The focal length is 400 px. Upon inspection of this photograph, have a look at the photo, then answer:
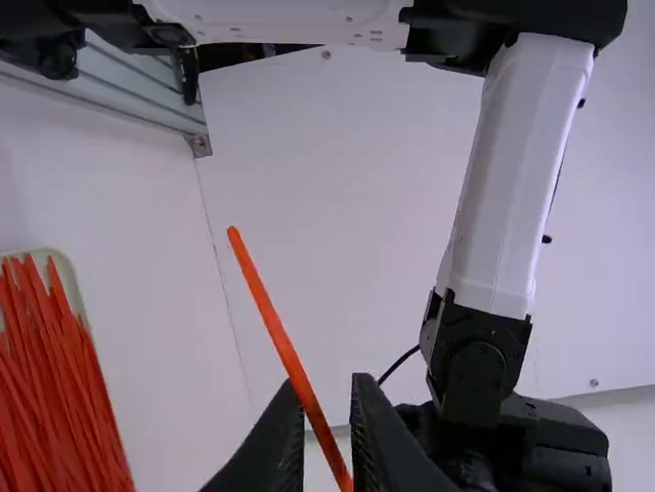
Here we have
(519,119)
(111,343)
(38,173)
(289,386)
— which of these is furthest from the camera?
(111,343)

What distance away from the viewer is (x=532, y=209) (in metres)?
0.253

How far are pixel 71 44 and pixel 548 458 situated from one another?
1.770ft

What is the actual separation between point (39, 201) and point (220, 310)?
43.7 cm

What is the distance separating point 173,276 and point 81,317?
218 millimetres

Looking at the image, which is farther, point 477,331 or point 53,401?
point 53,401

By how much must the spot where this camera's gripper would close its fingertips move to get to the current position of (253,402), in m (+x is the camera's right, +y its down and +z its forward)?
(-0.165, 0.294, 0.774)

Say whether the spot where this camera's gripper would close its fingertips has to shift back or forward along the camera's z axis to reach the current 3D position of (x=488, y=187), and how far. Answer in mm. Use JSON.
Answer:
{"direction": "forward", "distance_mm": 160}

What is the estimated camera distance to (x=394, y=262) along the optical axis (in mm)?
803

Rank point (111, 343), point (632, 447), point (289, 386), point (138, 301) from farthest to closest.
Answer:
point (632, 447) > point (138, 301) > point (111, 343) > point (289, 386)

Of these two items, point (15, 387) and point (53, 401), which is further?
point (53, 401)

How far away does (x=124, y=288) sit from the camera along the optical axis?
0.502m

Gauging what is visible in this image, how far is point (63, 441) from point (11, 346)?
0.101 metres

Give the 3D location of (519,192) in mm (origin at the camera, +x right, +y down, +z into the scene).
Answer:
(121, -37, 253)

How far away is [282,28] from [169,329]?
458mm

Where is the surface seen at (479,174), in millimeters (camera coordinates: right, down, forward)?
(98, -50, 261)

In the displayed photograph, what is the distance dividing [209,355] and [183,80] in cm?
48.2

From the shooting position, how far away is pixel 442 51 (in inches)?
11.88

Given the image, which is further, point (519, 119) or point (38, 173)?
point (38, 173)

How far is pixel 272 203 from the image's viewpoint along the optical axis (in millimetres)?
796

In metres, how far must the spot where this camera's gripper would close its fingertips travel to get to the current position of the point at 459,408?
0.191

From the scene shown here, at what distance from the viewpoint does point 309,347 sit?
33.13 inches

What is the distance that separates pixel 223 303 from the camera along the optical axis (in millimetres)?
815

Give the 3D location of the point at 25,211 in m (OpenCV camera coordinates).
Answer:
(-0.285, -0.037, 0.373)

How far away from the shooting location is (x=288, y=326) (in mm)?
836

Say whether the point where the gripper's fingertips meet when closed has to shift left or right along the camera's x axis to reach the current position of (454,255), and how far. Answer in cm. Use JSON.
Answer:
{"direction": "right", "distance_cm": 8.3}

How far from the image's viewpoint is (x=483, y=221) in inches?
10.08
